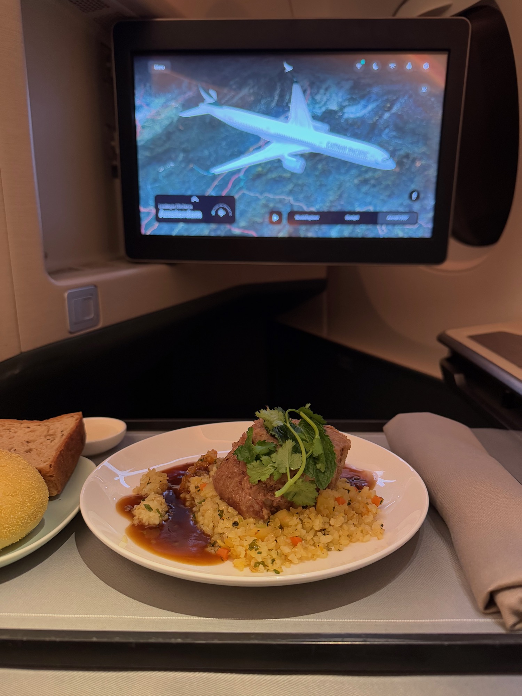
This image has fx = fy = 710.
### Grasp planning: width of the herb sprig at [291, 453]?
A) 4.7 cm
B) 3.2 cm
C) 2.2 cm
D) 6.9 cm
D

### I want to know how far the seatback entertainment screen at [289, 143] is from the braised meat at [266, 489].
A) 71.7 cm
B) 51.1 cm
B

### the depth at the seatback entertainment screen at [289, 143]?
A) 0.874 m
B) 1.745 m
A

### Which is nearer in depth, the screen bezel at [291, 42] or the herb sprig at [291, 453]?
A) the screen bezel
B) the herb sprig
B

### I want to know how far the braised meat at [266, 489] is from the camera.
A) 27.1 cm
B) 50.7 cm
B

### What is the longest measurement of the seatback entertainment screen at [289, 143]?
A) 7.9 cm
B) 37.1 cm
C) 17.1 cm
B

